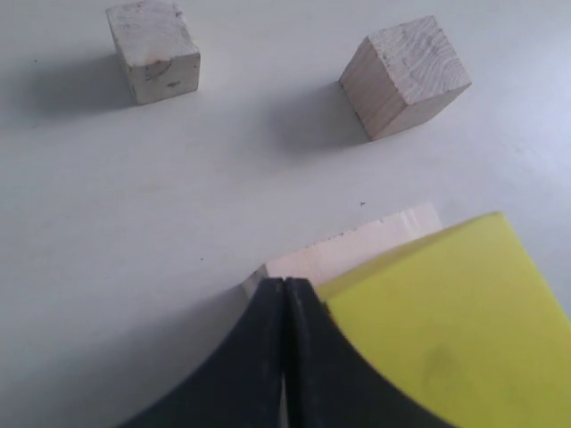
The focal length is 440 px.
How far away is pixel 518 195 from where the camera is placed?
30.3 centimetres

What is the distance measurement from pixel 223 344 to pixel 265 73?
0.235m

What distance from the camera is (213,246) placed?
250mm

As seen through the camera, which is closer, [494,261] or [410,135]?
[494,261]

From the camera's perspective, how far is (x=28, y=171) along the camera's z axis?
24.2 cm

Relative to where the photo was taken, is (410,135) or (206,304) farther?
(410,135)

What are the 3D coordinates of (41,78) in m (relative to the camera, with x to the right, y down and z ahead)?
(-0.142, -0.068, 0.260)

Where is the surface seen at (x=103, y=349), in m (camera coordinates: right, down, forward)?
(-0.091, 0.079, 0.223)

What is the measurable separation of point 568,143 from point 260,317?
0.323m

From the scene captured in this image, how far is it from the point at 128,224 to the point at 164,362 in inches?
2.99

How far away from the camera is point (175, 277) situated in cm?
24.1

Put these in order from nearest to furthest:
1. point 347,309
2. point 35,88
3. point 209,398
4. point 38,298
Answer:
point 209,398 → point 347,309 → point 38,298 → point 35,88

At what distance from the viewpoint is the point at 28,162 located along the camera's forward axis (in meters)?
0.244

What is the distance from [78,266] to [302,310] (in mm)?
177

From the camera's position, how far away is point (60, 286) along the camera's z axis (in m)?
0.228

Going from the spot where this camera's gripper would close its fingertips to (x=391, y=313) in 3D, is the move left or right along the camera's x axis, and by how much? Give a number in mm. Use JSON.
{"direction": "right", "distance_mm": 26}

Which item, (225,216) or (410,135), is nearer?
(225,216)

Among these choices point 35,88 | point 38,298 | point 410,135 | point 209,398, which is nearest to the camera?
point 209,398

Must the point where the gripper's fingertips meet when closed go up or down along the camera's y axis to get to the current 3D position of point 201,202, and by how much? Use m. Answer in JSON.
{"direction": "up", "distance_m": 0.027}

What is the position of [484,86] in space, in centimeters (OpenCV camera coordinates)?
(14.8, -7.9, 32.6)

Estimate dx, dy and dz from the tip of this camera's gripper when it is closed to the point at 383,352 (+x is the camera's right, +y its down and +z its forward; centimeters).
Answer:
(2.3, 0.8, -0.9)

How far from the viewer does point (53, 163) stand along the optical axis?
0.246 meters

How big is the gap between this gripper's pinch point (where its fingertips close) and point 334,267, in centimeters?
6.0

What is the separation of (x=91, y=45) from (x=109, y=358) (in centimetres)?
18.3

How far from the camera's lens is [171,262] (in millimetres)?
243

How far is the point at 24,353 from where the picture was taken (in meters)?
0.216

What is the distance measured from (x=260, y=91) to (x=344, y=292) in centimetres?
19.9
